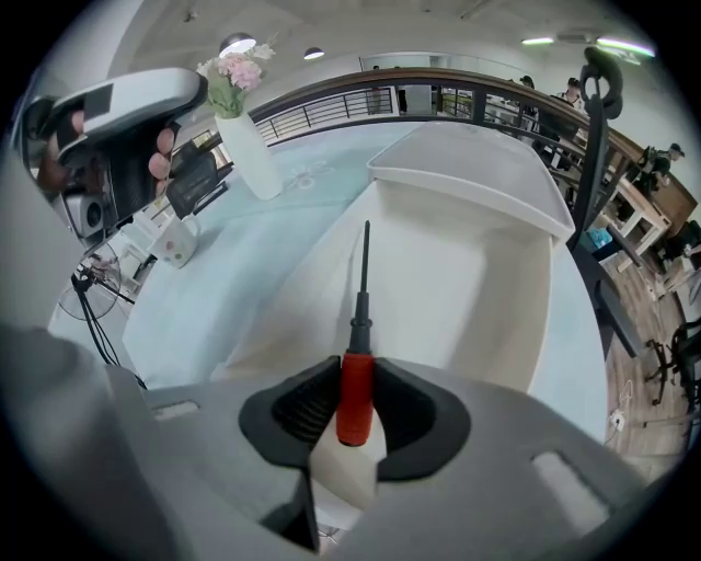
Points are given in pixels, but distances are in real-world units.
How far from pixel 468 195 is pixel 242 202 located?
0.466 metres

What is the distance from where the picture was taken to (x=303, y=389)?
6.8 centimetres

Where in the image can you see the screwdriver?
(353, 387)

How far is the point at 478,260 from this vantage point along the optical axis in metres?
0.141

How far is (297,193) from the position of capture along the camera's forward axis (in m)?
0.310

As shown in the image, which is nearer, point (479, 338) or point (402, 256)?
point (479, 338)

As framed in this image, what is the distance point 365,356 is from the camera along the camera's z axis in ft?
0.341

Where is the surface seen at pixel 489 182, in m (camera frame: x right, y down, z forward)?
(0.120, -0.084, 0.111)

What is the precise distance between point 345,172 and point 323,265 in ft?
0.915

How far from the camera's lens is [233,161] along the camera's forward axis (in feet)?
0.814

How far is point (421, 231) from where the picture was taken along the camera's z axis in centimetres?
17.0

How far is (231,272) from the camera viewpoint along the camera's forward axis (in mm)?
223

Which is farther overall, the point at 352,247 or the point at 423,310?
the point at 352,247

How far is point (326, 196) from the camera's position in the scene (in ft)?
0.917

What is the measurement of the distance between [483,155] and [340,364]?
0.267m

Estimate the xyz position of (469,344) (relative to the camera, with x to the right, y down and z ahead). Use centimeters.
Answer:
(9.0, 5.3, 11.0)

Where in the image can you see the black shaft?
(365, 268)

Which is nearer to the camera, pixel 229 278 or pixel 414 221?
pixel 414 221

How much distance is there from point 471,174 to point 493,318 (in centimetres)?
13.0
